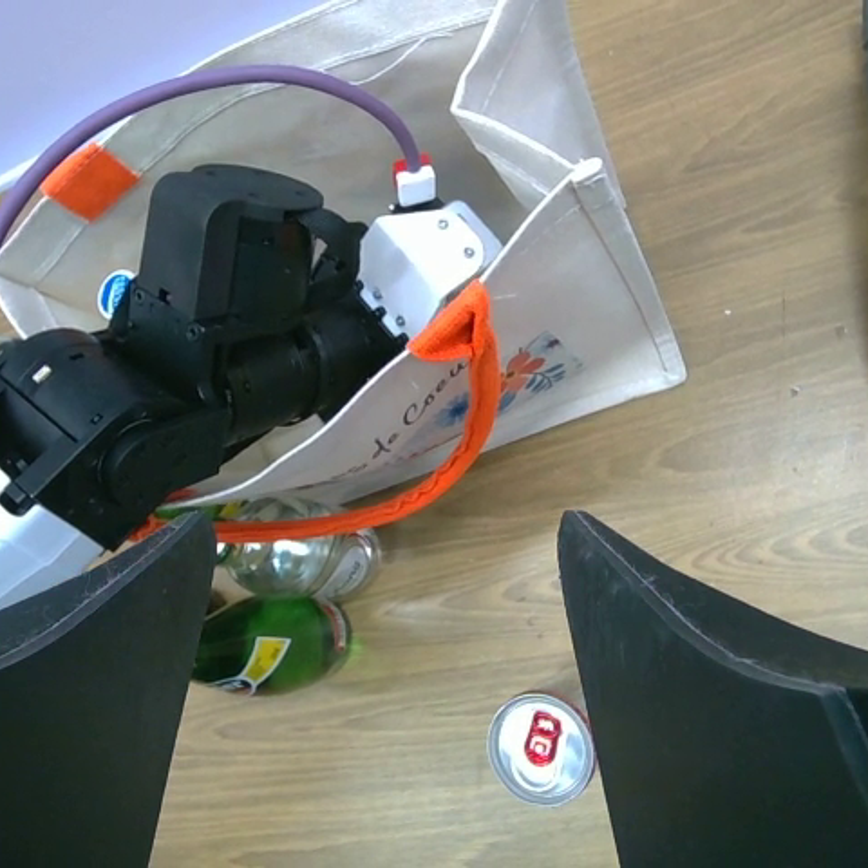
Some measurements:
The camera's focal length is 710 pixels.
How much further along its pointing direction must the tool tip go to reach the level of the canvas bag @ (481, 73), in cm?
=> Approx. 21.3 cm.
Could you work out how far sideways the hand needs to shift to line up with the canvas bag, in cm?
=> 3.6 cm right.
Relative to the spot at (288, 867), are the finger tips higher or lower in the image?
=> Higher.
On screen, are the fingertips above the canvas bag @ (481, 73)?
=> No.
